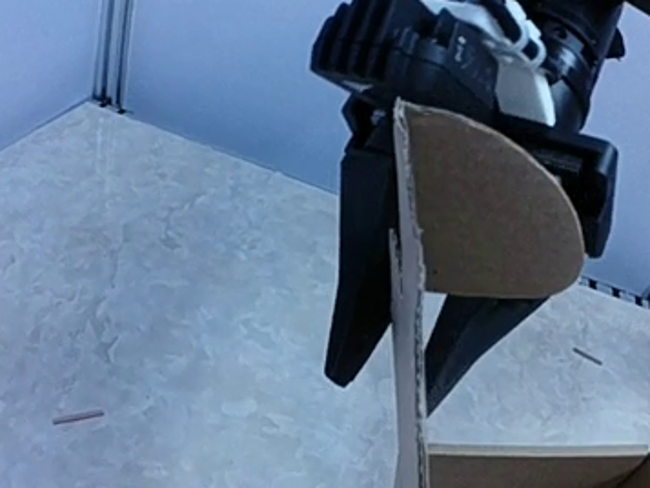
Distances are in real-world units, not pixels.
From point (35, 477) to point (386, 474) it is 22.8 centimeters.
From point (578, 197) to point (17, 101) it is 64.2 centimeters.
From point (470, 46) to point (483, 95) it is 1.7 centimeters.
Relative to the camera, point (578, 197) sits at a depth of 19.7 centimeters.
